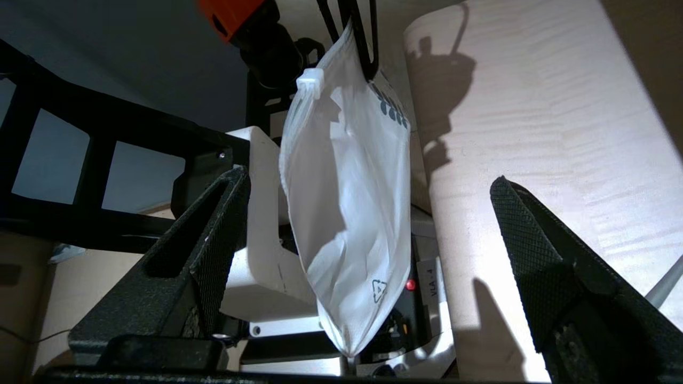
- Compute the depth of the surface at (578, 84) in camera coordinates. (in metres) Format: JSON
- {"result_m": 0.336}
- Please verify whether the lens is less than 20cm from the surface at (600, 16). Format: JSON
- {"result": false}
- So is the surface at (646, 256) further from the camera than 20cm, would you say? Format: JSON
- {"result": true}
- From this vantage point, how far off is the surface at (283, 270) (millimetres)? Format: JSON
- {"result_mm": 296}
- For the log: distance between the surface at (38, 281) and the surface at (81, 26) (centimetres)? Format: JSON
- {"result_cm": 147.9}
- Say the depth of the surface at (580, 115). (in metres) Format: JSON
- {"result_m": 0.325}
